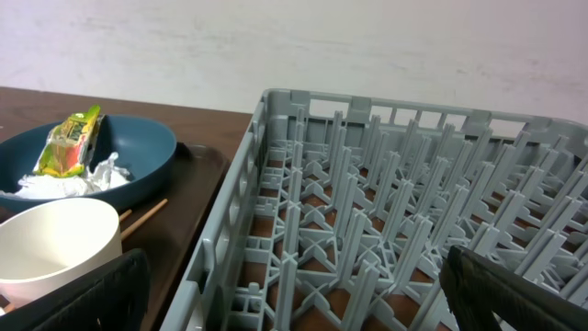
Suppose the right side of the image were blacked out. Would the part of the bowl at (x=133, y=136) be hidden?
no
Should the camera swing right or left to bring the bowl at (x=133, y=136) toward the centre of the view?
left
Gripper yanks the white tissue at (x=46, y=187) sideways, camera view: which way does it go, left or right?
right
